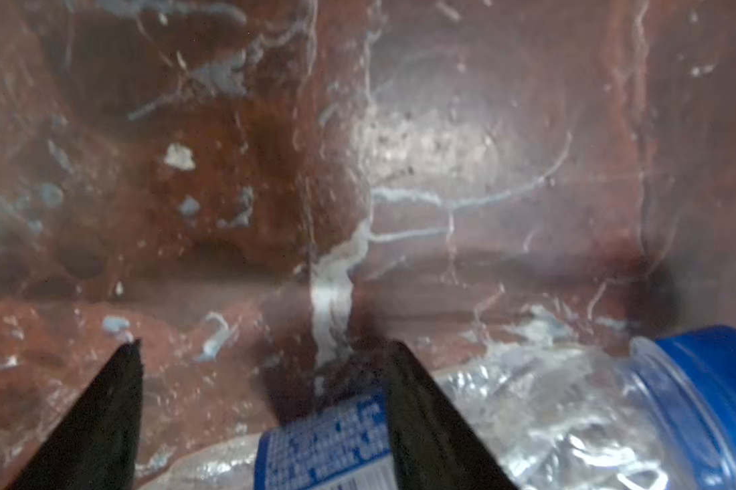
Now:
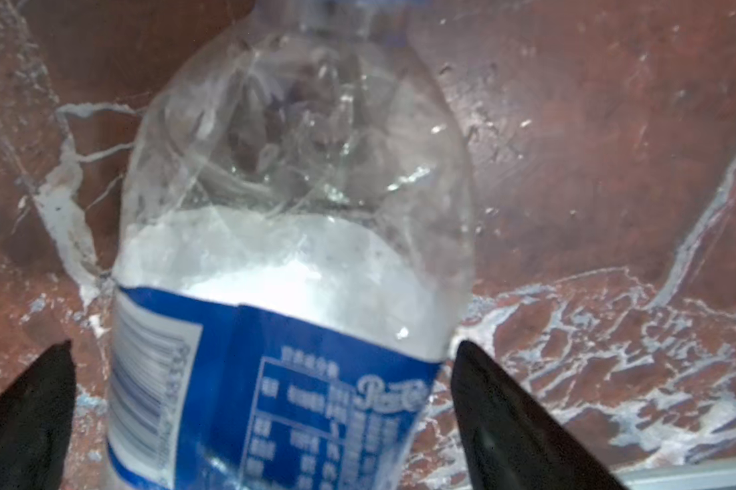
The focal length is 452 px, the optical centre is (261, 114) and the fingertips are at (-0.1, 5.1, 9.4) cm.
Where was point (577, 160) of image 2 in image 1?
out of view
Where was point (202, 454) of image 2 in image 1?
out of view
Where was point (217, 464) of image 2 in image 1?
out of view
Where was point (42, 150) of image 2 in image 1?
[339, 224]
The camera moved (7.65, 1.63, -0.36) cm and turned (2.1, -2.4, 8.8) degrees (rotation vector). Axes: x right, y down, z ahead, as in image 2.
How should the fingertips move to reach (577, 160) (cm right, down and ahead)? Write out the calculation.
Same point in image 1: out of view, so can't triangulate
Depth ≈ 11.5 cm
Right of the camera = (x − centre x) × depth / focal length = (577 − 261) × 11.5 / 452 = 8.0 cm
Down from the camera = (y − centre y) × depth / focal length = (160 − 114) × 11.5 / 452 = 1.2 cm
Offset = (right, down, depth) − fingertips = (8.0, 1.2, 11.5) − (-0.1, 5.1, 9.4) = (8.1, -3.9, 2.1) cm
Between the fingers? no
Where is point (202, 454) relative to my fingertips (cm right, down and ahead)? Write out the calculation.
Same point in image 1: out of view, so can't triangulate
Depth ≈ 7.5 cm
Right of the camera ≈ -1.0 cm
Down from the camera ≈ 5.3 cm
Offset = (right, down, depth) − fingertips = (-1.0, 5.3, 7.5) − (-0.1, 5.1, 9.4) = (-0.9, 0.2, -1.9) cm
Between the fingers? yes
